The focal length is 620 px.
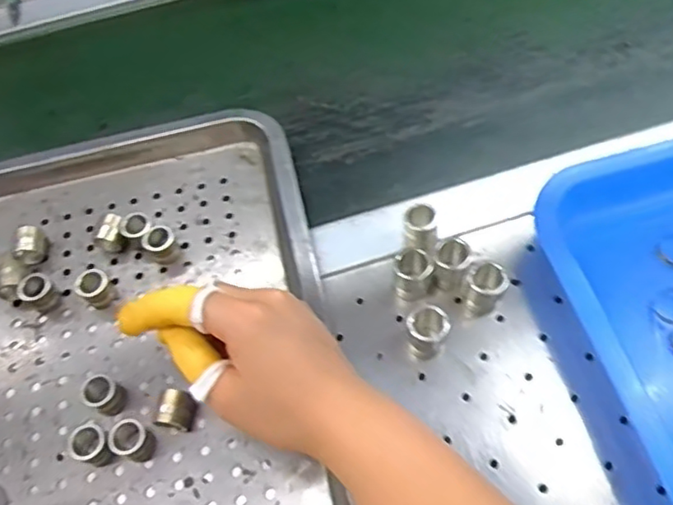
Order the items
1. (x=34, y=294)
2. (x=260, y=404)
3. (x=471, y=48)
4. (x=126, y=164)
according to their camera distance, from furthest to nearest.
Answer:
(x=471, y=48)
(x=126, y=164)
(x=34, y=294)
(x=260, y=404)

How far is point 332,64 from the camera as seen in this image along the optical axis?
1.734 feet

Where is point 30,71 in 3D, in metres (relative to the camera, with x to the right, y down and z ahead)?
(-0.270, -0.160, 0.549)

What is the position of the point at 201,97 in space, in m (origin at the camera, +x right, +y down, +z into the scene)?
(-0.111, -0.128, 0.514)

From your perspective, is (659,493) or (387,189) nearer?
(659,493)

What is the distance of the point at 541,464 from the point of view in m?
0.347

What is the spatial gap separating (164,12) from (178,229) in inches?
9.99

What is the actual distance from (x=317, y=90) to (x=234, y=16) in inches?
4.99

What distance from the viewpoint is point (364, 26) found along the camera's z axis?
0.553 meters

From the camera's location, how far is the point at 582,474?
1.130 feet

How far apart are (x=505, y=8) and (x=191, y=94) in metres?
0.281

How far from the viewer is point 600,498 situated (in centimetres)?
33.8

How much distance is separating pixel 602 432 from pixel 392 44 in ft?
1.148

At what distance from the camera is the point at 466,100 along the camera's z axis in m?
0.488

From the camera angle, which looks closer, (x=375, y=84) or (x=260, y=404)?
(x=260, y=404)

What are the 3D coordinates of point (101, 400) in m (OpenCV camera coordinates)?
(-0.137, 0.086, 0.363)

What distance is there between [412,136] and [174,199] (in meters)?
0.185

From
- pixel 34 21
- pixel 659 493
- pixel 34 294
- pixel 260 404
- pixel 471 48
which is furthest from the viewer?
pixel 34 21

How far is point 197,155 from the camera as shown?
46.5 centimetres

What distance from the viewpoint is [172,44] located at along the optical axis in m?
0.548

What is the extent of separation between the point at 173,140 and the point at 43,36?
214mm

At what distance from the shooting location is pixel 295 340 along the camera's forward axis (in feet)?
0.971

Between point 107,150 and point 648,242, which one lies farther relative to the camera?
point 107,150
